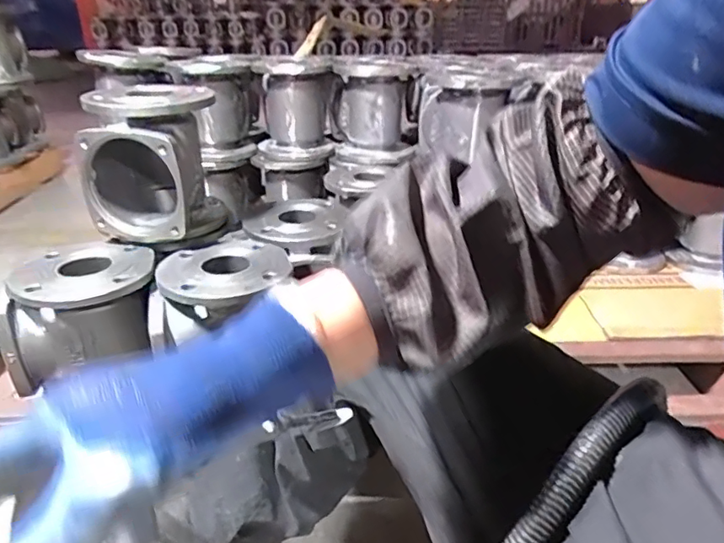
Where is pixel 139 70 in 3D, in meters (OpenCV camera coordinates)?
(-0.460, -0.415, 1.116)

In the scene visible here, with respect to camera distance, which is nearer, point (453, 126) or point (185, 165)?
point (185, 165)

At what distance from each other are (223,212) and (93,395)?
2.274 ft

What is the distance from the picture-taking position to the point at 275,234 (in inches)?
33.44

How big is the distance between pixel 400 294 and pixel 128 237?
641mm

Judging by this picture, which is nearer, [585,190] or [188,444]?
[188,444]

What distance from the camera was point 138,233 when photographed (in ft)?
2.60

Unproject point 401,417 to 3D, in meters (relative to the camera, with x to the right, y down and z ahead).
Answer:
(0.029, 0.108, 0.400)

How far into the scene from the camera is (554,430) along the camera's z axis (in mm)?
357

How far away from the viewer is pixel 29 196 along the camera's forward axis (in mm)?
1805

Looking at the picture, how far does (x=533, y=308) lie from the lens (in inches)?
11.69

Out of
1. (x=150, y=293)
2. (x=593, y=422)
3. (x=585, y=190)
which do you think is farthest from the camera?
(x=150, y=293)

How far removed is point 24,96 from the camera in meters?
2.08

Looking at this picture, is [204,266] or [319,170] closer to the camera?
[204,266]

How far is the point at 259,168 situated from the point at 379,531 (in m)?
0.88

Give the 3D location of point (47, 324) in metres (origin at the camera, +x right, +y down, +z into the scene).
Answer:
(-0.405, 0.068, 0.695)

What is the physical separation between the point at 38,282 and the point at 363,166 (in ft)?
2.19

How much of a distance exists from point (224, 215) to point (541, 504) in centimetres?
69.1

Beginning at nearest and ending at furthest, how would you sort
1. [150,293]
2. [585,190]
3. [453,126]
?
[585,190]
[150,293]
[453,126]

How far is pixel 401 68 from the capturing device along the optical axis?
1.12m

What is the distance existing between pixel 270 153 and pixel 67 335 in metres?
0.71

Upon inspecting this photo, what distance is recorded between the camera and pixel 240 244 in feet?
2.65

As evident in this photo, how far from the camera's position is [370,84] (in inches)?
44.02
